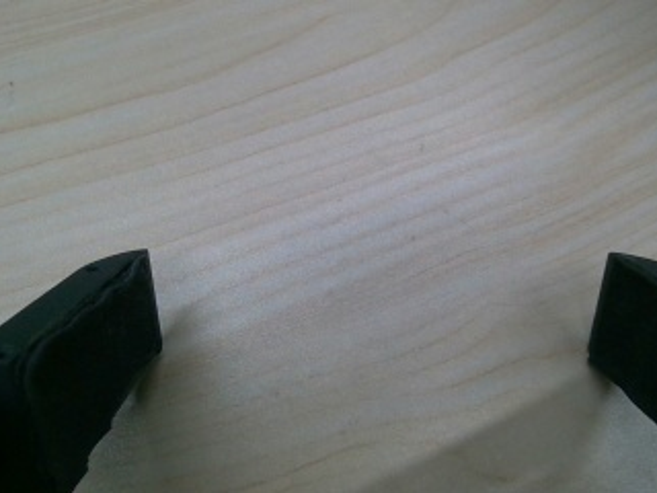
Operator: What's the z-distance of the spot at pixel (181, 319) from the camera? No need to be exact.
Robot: 100 mm.
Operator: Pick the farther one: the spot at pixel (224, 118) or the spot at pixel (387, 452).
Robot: The spot at pixel (224, 118).
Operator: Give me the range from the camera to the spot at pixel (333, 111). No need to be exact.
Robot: 125 mm.
